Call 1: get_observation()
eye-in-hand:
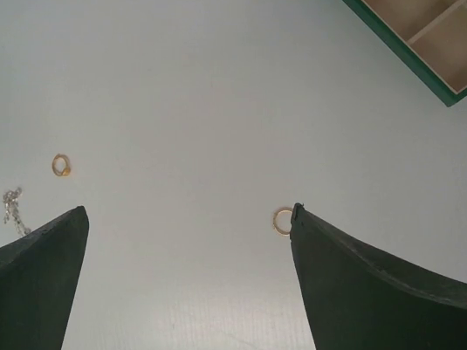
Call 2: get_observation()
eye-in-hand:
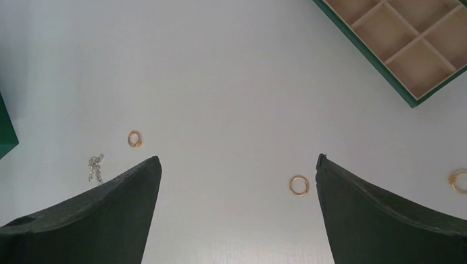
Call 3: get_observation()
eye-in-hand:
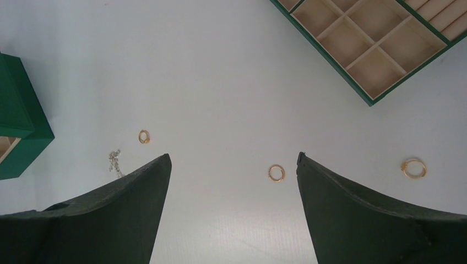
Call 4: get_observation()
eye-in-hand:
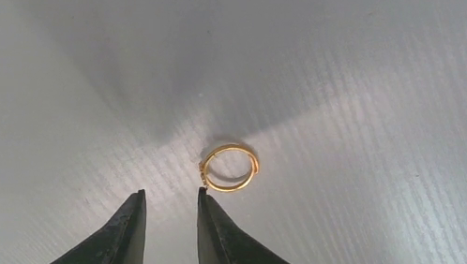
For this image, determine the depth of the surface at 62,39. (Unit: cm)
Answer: 13.8
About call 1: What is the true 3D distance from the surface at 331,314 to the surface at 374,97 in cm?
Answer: 22.0
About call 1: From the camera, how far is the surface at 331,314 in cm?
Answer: 11.1
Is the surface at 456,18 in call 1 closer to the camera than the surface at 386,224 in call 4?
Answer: No
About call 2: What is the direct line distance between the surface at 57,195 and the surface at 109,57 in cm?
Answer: 23.7
